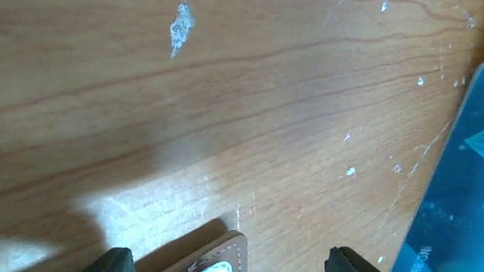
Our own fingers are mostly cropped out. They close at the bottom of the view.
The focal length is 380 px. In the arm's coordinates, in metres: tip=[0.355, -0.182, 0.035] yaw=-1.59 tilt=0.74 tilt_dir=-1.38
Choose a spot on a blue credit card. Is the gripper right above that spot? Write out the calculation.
Blue credit card: at (467, 256)
Where the gripper would land: (176, 234)
Error right in the picture ≈ 0.045 m
Error up in the picture ≈ 0.003 m
Picture right, in the arm's axes = (cos(yaw), sin(yaw)) = (cos(-1.59), sin(-1.59)) = (-0.019, -1.000)
Picture up, in the arm's axes = (-sin(yaw), cos(yaw)) = (1.000, -0.019)
Move = error right × picture right + error up × picture up = 0.045 × (-0.019, -1.000) + 0.003 × (1.000, -0.019) = (0.002, -0.045) m
Target = tip + move = (0.355, -0.182) + (0.002, -0.045) = (0.357, -0.227) m
Distance to move = √(0.002² + (-0.045)²) = 0.045 m
Lined up (within 0.02 m)? 0.045 ≥ 0.02, so no
